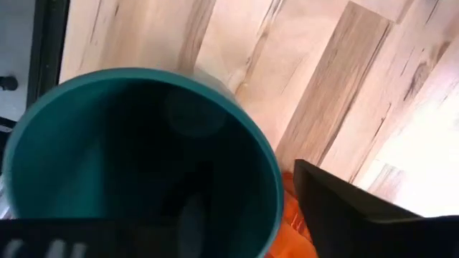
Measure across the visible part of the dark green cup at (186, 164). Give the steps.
True size ≈ 7.7 cm
Opposite edges: (14, 128), (281, 185)
Size in the image = sqrt((281 - 14)^2 + (185 - 128)^2) = 273 px
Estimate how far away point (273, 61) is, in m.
0.180
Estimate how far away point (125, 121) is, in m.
0.141
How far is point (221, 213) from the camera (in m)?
0.118
